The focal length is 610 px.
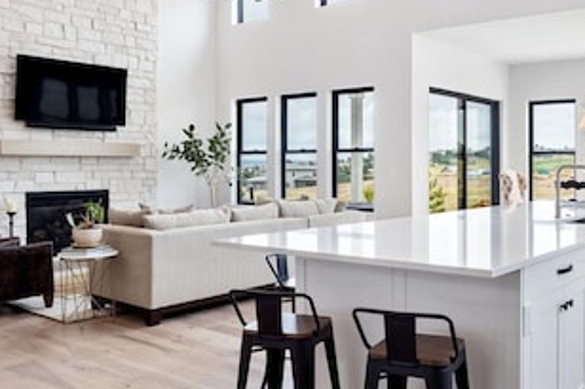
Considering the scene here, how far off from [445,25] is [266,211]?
10.6ft

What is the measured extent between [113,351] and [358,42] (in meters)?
5.13

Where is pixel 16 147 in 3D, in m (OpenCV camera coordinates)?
(-3.04, -0.54, 7.74)

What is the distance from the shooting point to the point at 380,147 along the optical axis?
25.1 feet

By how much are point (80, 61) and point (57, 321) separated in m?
4.25

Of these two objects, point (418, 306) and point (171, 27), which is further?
point (171, 27)

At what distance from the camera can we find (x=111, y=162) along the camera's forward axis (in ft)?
28.3

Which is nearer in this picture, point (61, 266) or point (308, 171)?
point (61, 266)

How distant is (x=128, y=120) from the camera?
8.82 meters

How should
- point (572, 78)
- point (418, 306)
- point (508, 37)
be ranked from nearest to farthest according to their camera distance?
point (418, 306) < point (508, 37) < point (572, 78)

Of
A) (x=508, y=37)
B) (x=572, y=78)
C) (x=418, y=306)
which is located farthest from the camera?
(x=572, y=78)

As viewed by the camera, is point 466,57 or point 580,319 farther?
point 466,57

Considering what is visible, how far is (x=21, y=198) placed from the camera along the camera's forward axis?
26.0 ft

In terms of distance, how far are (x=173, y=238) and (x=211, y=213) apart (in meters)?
0.46

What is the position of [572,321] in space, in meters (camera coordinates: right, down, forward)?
(1.19, 0.55, 2.44)

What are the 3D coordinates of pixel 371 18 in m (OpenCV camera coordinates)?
(1.02, -2.23, 7.70)

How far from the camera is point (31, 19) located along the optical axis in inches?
313

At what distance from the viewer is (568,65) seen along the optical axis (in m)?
8.44

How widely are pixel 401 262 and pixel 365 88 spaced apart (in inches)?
238

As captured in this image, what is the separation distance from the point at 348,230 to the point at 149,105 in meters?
6.55

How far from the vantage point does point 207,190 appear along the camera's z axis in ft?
32.1

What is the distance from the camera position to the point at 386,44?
24.7 ft

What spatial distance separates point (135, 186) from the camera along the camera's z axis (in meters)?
8.88
